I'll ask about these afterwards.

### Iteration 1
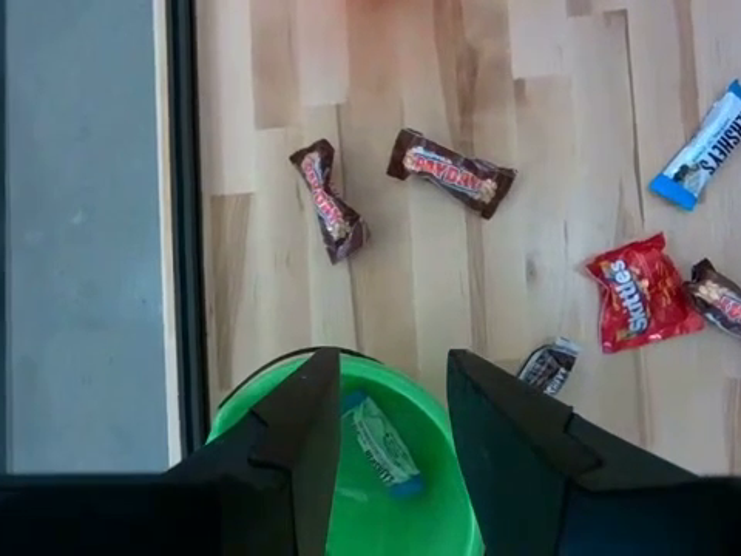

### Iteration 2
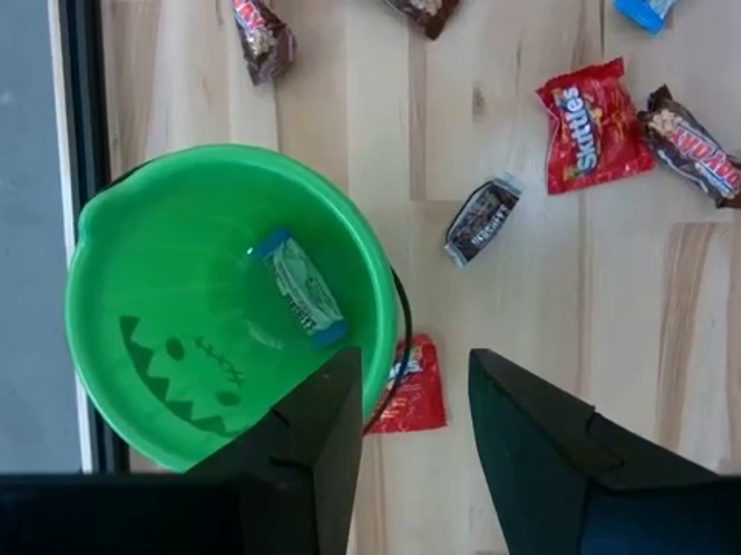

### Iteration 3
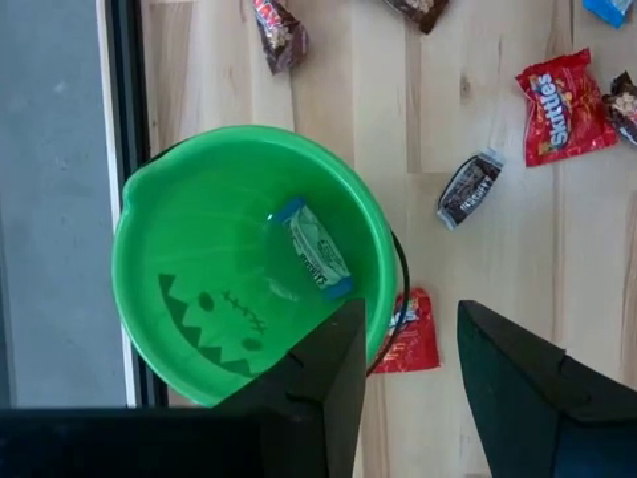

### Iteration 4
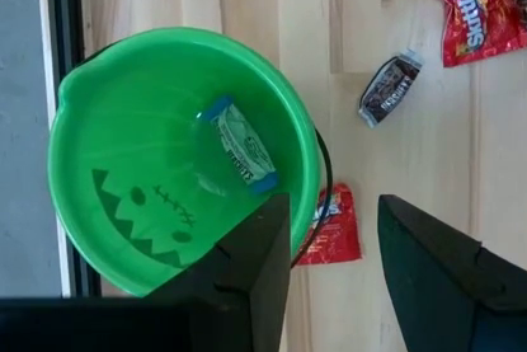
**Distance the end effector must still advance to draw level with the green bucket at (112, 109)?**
~173 mm

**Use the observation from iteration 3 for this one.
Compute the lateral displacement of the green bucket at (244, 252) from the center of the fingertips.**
left: 121 mm

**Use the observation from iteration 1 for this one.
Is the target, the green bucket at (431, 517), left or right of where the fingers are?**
right

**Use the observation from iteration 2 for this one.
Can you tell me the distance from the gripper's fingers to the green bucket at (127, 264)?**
~222 mm

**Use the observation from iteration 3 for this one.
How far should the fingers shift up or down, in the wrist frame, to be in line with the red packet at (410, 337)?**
down: 145 mm

